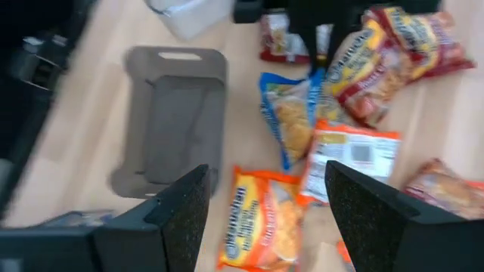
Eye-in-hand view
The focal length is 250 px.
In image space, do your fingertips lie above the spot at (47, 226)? Yes.
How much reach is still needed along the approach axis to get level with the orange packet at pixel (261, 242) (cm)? 16.6 cm.
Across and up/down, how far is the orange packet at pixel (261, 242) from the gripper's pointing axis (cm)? Right: 1.8 cm / down: 19.7 cm.
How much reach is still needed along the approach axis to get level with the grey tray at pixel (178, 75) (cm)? 31.3 cm.
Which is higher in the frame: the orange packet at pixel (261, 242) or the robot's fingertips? The robot's fingertips.
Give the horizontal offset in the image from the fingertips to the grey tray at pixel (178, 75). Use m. Left: 0.111 m.
